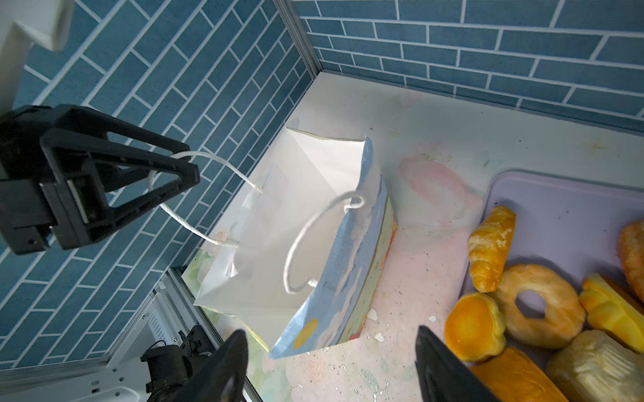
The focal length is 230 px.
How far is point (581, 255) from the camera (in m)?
0.330
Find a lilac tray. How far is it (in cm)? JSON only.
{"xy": [573, 215], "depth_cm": 34.8}
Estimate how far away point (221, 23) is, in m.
0.517
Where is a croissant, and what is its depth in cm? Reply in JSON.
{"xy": [490, 239], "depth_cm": 32.3}
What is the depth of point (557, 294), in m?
0.307
